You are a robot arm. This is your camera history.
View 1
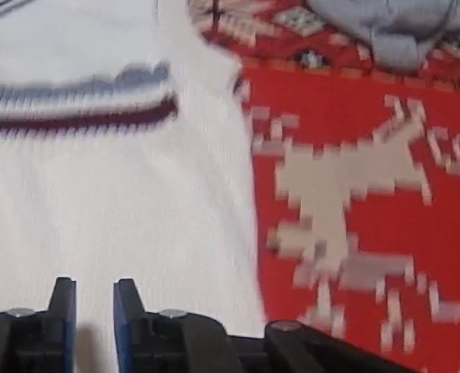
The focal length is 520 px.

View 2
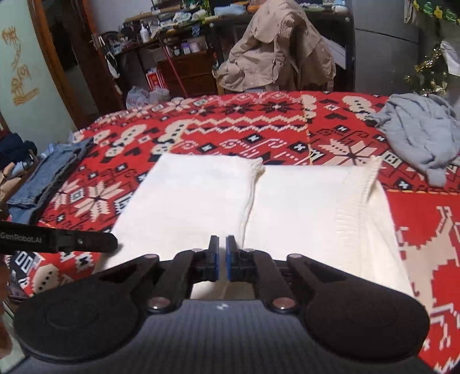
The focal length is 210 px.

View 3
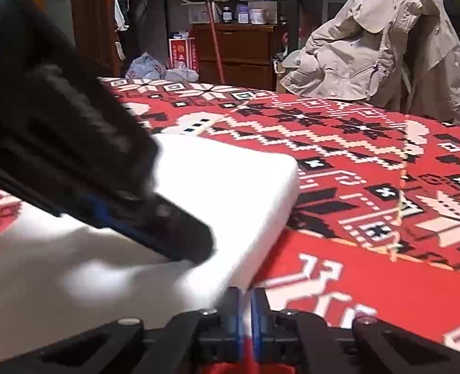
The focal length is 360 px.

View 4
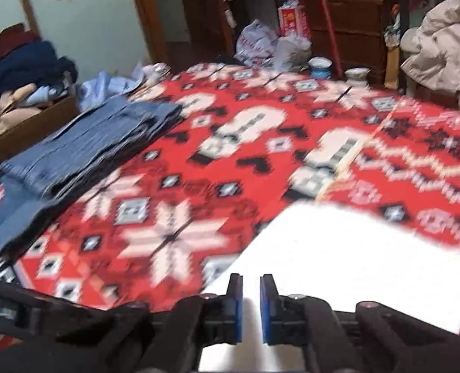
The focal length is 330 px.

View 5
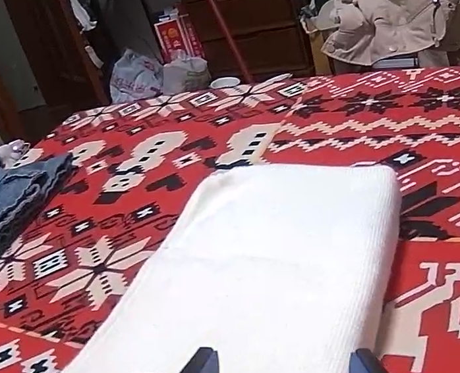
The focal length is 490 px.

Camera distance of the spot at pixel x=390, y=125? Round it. The depth of the spot at pixel x=390, y=125 is 44 cm.
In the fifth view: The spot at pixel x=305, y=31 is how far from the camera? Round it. The spot at pixel x=305, y=31 sits 180 cm from the camera.
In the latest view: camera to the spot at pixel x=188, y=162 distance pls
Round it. The distance between the lens and the spot at pixel x=188, y=162 is 50 cm.
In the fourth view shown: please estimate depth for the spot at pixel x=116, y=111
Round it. In camera coordinates, the spot at pixel x=116, y=111 has a depth of 46 cm.
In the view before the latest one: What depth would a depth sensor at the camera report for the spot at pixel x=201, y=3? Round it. The spot at pixel x=201, y=3 lies at roughly 243 cm from the camera.
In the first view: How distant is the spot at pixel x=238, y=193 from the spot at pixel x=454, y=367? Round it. In the real scene, the spot at pixel x=454, y=367 and the spot at pixel x=238, y=193 are separated by 12 cm, point to point.
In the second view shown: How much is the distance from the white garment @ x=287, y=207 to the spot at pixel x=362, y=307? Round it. From the white garment @ x=287, y=207 to the spot at pixel x=362, y=307 it is 15 cm.
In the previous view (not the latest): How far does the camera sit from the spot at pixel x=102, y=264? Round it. The spot at pixel x=102, y=264 has a depth from the camera of 27 cm.
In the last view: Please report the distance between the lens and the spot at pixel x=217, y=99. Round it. The spot at pixel x=217, y=99 is at a depth of 64 cm.
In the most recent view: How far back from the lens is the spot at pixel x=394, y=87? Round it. The camera is separated from the spot at pixel x=394, y=87 by 52 cm.
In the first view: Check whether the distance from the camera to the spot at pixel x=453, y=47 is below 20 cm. no
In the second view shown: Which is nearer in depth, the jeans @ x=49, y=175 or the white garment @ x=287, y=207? Of the jeans @ x=49, y=175 and the white garment @ x=287, y=207, nearest the camera position is the white garment.
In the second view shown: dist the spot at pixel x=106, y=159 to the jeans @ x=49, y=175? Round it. A straight line from the spot at pixel x=106, y=159 to the jeans @ x=49, y=175 would be 15 cm long.
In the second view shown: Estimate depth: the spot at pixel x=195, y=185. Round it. Judging by eye, the spot at pixel x=195, y=185 is 22 cm from the camera.
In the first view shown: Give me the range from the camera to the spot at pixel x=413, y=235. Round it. The distance between the lens and the spot at pixel x=413, y=235 is 24 cm.
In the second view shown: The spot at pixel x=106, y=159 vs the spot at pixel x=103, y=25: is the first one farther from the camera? no
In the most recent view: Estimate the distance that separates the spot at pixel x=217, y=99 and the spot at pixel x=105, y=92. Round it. Measured point to point, the spot at pixel x=217, y=99 and the spot at pixel x=105, y=92 are 186 cm apart.
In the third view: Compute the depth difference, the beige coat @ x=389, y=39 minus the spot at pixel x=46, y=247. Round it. Behind the spot at pixel x=46, y=247, at a greater camera distance, sits the beige coat @ x=389, y=39, by 62 cm.
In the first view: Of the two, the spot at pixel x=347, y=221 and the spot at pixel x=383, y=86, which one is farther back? Out of the spot at pixel x=347, y=221 and the spot at pixel x=383, y=86, the one further from the camera is the spot at pixel x=383, y=86.
